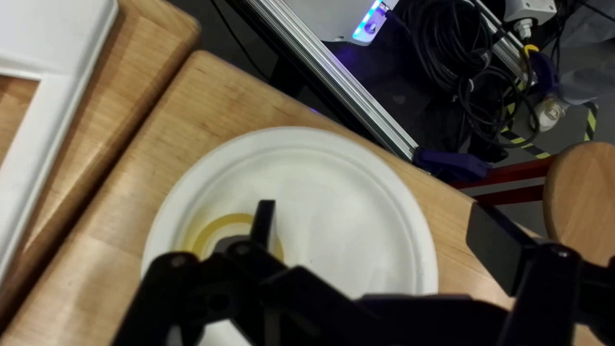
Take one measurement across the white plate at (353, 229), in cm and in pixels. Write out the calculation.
Physical size ≈ 14.2 cm
Edges: (167, 196), (426, 223)
Size in the image = sqrt((426 - 167)^2 + (223 - 196)^2) = 260 px
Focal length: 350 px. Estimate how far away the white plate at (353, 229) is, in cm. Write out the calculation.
Distance from the camera = focal length * physical size / size in the image = 350 * 14.2 / 260 = 19.1 cm
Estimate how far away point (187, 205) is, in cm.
17.8
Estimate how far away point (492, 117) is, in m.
0.570
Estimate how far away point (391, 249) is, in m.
0.199
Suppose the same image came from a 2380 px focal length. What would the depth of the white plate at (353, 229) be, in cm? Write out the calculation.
Distance from the camera = focal length * physical size / size in the image = 2380 * 14.2 / 260 = 130.0 cm
